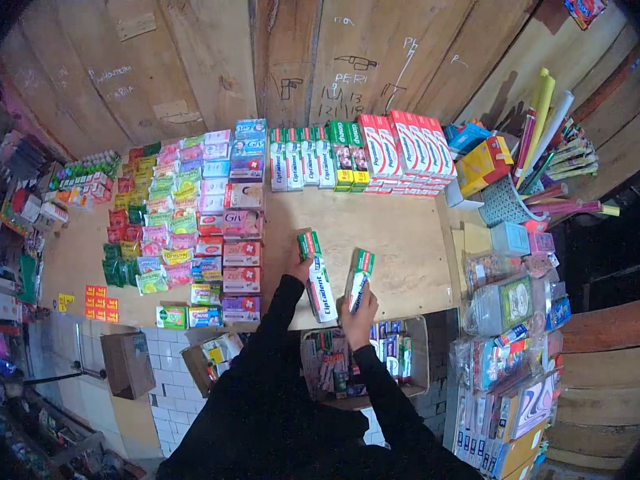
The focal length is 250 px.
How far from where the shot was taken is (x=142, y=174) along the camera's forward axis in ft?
2.04

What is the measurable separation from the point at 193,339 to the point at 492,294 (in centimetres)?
148.3

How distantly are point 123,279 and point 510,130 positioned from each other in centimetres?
154.0

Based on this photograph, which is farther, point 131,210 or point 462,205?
point 462,205

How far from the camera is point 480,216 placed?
0.78m

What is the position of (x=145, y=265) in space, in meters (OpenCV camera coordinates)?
(-0.493, 0.073, 0.560)

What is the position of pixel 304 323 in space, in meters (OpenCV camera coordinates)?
(-0.041, 0.217, 0.609)

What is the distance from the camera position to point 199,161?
0.67 meters

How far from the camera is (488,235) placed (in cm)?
74.3

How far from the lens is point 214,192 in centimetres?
64.3

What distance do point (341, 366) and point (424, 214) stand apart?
56.7 centimetres

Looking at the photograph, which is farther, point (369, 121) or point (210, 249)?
point (369, 121)

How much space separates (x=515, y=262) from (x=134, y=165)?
1406 millimetres

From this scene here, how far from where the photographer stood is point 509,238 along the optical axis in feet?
2.18

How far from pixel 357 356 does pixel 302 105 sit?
2.453 ft

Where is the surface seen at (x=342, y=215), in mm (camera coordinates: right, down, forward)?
(64, -71, 706)

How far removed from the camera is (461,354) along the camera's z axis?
0.57 metres

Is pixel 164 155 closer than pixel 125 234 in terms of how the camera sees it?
No

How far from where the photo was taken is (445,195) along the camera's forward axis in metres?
0.77

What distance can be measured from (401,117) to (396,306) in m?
0.58

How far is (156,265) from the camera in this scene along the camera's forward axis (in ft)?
1.86
